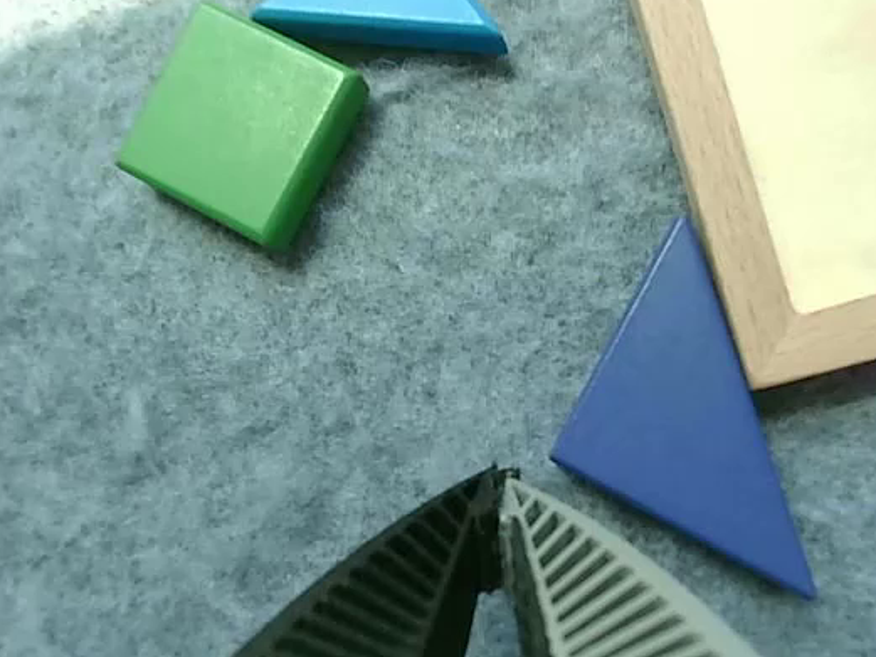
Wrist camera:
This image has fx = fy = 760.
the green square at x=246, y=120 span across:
35 millimeters
